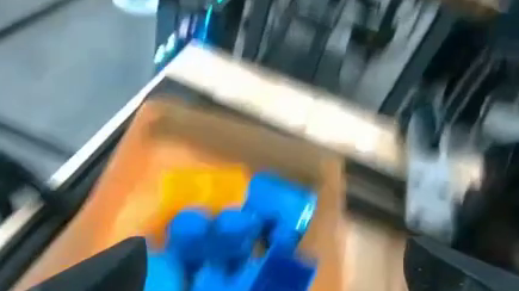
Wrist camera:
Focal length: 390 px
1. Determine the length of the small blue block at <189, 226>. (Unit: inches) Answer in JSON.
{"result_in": 1.7}
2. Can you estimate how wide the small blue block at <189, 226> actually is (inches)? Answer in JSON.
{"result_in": 1.1}
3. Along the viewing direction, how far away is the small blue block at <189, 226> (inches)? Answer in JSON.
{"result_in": 10.7}
